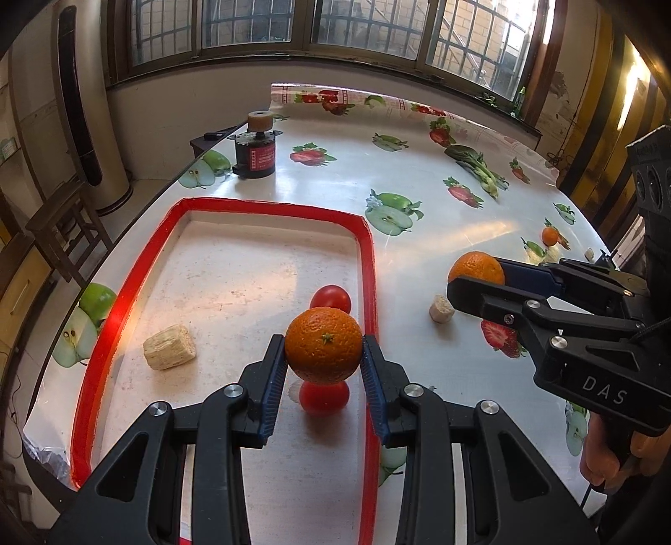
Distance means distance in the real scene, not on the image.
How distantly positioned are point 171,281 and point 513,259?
0.422m

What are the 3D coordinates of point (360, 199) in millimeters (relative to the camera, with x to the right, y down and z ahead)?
(49, -98, 326)

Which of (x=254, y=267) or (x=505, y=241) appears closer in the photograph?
(x=254, y=267)

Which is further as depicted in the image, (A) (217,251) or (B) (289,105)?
(B) (289,105)

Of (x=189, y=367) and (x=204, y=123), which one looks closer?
(x=189, y=367)

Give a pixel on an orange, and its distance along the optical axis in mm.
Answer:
[323,344], 103 mm

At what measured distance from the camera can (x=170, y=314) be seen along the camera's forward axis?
192mm

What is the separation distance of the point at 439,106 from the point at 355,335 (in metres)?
1.389

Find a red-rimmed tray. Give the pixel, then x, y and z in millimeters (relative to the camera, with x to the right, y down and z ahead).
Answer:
(143, 297), at (-161, 20, 193)

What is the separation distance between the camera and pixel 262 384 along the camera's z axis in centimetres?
8.3

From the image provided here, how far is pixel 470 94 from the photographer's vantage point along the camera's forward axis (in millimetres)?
955

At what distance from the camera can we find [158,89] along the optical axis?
104.4 centimetres

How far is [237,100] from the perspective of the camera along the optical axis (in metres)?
1.140

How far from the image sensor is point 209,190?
0.306 metres

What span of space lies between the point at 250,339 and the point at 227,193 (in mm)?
207

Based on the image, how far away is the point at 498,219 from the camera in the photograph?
0.353 meters

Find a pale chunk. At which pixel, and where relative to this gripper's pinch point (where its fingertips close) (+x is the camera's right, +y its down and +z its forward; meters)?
(169, 348), offset (-0.105, 0.016, 0.021)

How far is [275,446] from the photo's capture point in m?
0.143

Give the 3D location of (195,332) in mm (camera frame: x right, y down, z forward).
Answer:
(-102, 46, 186)

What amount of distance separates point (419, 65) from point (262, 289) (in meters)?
1.408
